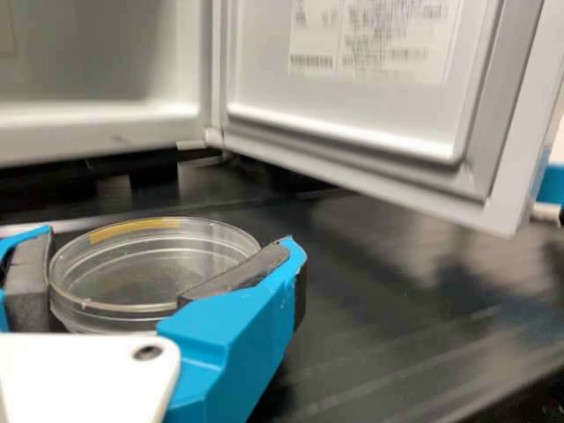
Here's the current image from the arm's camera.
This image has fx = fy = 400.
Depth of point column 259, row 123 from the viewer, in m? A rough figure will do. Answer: I'd estimate 0.41 metres.
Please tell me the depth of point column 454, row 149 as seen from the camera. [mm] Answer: 254 millimetres.
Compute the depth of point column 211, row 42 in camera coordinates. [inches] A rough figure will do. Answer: It's 18 inches away.
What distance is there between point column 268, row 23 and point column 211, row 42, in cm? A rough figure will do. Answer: I'd say 11 centimetres.
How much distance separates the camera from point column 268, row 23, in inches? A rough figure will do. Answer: About 15 inches.
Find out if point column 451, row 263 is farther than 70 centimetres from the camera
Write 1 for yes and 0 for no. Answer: 0
